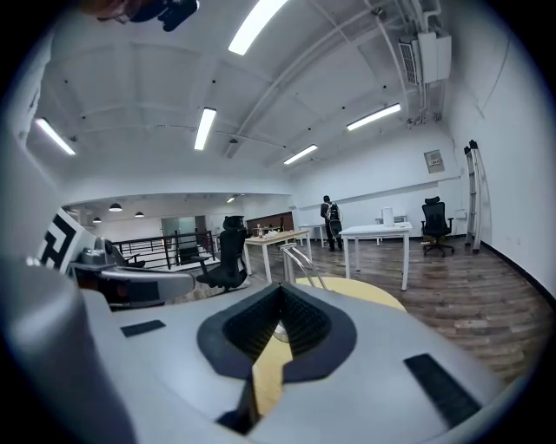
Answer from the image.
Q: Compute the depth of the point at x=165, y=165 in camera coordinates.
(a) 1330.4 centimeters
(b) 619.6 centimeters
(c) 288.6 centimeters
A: c
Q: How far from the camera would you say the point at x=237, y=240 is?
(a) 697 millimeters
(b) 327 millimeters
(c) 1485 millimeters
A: c
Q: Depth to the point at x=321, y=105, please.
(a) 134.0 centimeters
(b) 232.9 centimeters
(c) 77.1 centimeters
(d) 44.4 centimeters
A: b
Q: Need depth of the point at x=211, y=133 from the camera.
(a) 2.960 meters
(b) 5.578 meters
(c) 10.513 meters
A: a
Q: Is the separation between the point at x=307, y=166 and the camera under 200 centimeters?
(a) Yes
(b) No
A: b
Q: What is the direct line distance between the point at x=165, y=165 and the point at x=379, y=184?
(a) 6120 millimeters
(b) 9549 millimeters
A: a
